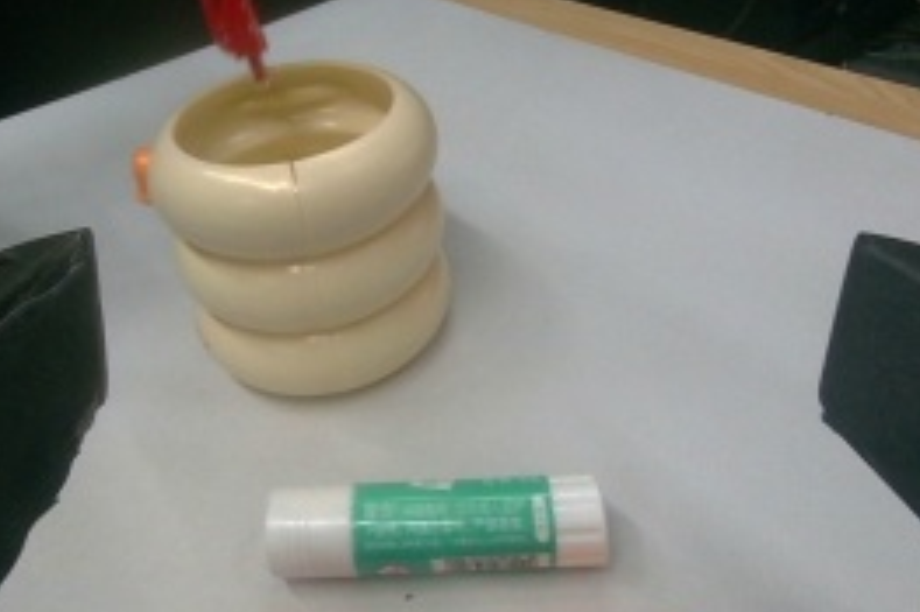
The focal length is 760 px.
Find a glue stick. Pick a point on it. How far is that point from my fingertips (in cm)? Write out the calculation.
Where the fingertips would meet: at (444, 264), depth ≈ 11.2 cm
Glue stick: at (435, 526), depth ≈ 21.1 cm
Forward = object depth - fingertip depth = 21.1 - 11.2 = 9.9 cm
Right of the fingertips ≈ 0.6 cm
Down from the fingertips ≈ 7.9 cm
Distance = √(forward² + right² + down²) = √(9.9² + 0.6² + 7.9²) = 12.7 cm
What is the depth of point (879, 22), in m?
1.79
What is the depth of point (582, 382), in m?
0.28
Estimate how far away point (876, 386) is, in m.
0.07
